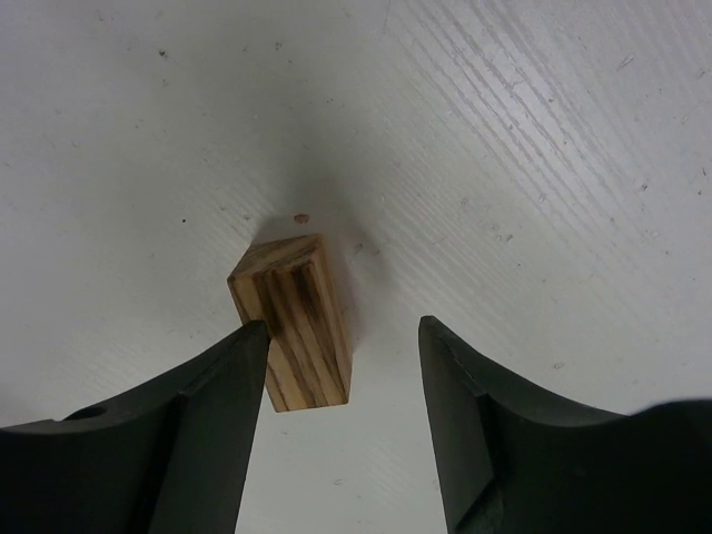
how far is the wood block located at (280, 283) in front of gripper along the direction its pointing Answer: 0.8 centimetres.
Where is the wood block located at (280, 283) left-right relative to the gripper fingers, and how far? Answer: Left: 2.0 centimetres.
